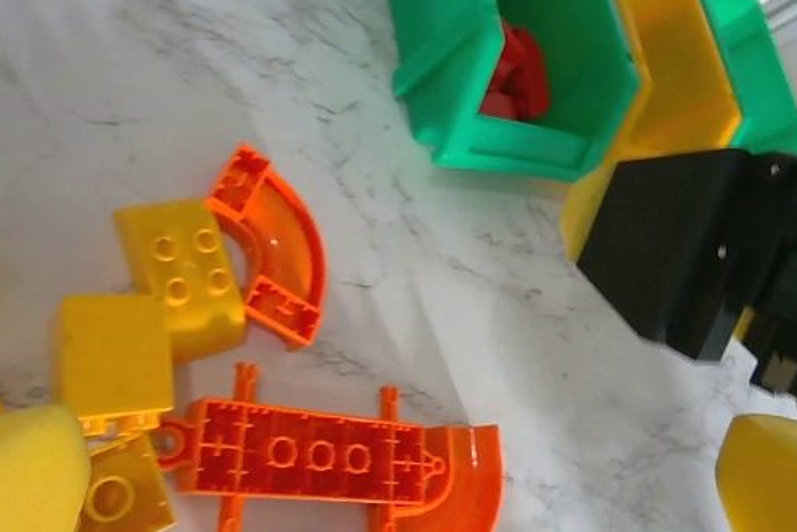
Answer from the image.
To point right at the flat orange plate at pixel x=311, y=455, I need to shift 0.034 m to the left and 0.108 m down.
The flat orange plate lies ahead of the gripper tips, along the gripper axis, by 0.095 m.
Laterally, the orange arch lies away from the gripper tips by 0.056 m to the left.
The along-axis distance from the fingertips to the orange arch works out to 0.163 m.
